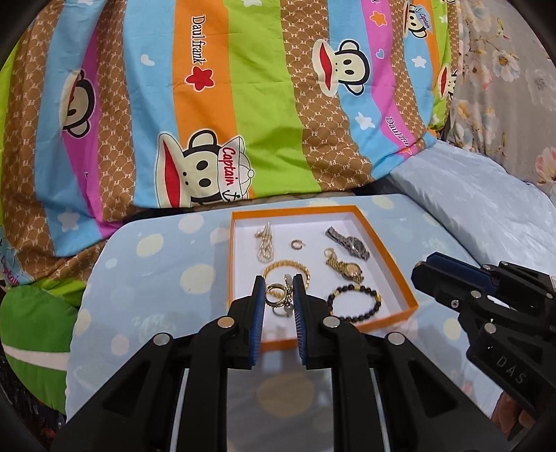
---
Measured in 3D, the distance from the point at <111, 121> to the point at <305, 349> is 23.3 inches.
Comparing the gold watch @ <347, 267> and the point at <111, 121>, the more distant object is the point at <111, 121>.
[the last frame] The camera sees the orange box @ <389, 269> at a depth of 10.2 inches.
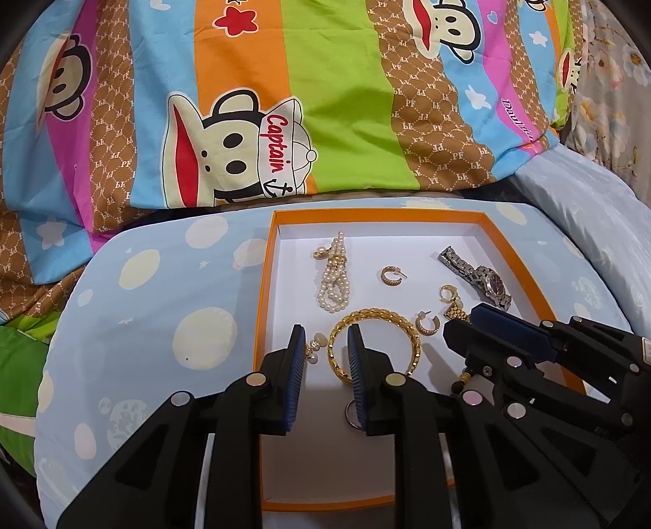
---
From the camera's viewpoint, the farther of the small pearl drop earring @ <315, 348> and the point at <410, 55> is the point at <410, 55>.
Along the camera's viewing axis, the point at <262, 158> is 12.2 inches out.
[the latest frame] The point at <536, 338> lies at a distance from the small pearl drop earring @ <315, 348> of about 5.1 inches.
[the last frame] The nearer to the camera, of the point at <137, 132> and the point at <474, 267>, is the point at <474, 267>.
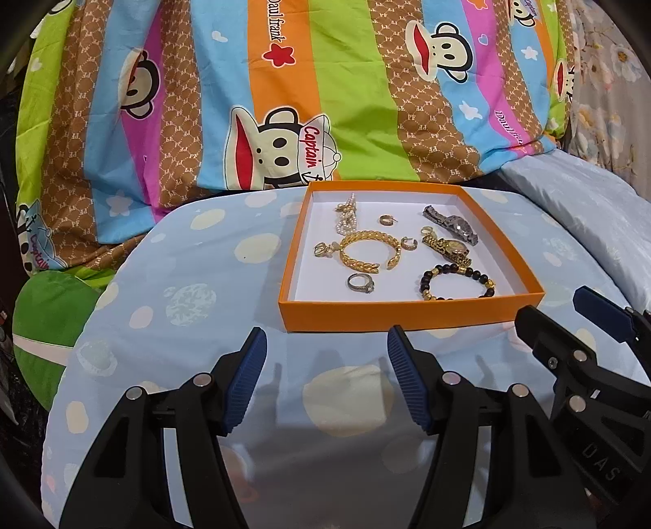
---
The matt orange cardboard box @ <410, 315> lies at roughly 6.2 inches from the camera.
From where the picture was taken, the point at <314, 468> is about 4.1 inches away.
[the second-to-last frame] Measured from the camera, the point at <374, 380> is 3.2 inches away.
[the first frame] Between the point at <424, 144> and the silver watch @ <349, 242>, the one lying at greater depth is the point at <424, 144>.
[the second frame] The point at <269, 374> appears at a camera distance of 3.4 inches.
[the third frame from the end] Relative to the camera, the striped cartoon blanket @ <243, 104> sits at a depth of 16.6 inches.
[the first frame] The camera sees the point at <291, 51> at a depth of 16.5 inches.
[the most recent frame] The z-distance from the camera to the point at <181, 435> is 1.9 inches.
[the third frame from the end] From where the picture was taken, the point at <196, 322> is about 8.5 inches away.
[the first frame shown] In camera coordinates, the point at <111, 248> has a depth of 11.7 inches.
